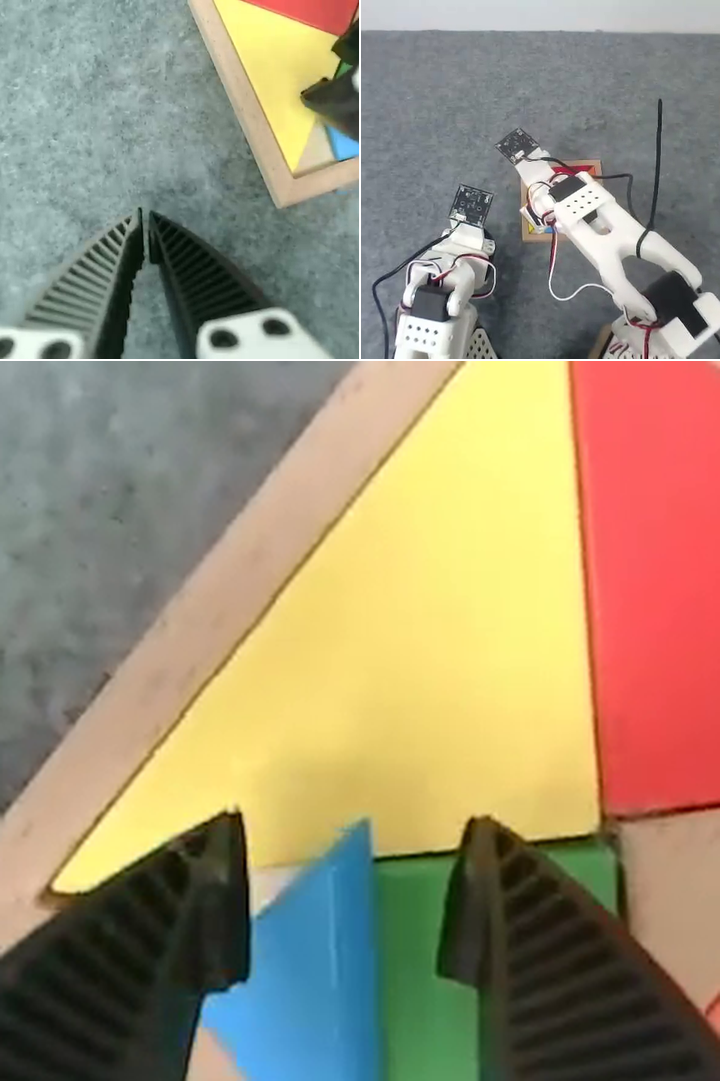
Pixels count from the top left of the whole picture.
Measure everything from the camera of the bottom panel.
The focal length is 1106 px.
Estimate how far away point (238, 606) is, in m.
0.13
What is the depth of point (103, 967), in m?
0.10
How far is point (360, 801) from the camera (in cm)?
13.7
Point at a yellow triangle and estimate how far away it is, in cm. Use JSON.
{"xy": [389, 652], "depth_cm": 13.5}
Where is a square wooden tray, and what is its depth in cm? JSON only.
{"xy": [267, 567], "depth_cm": 13.3}
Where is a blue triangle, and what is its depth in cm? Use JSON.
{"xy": [311, 1018], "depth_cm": 12.9}
